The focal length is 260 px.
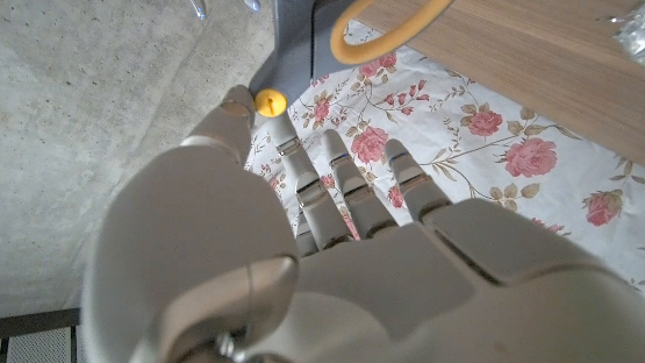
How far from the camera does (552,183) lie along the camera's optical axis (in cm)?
41.6

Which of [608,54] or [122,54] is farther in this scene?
[122,54]

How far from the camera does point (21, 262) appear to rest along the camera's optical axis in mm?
837

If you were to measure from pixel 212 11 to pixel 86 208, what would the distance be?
0.775 m

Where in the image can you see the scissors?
(291, 20)

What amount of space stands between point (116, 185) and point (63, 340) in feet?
2.248

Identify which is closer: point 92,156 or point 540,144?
point 540,144

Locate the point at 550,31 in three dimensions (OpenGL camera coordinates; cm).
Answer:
(23.7, 14.4, -29.0)

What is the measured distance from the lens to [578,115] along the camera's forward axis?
374 millimetres

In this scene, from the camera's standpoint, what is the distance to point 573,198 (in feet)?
1.313

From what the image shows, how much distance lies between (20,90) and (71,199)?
36.2 cm

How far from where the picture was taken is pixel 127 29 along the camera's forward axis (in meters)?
0.665

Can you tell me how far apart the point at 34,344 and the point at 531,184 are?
164.1 cm

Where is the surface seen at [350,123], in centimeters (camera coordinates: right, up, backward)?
(6.5, 13.0, -63.9)

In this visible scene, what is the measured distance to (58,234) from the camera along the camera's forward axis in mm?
861

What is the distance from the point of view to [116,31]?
2.144ft

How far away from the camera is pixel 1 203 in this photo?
2.307ft

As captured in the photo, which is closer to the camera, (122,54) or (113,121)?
(122,54)
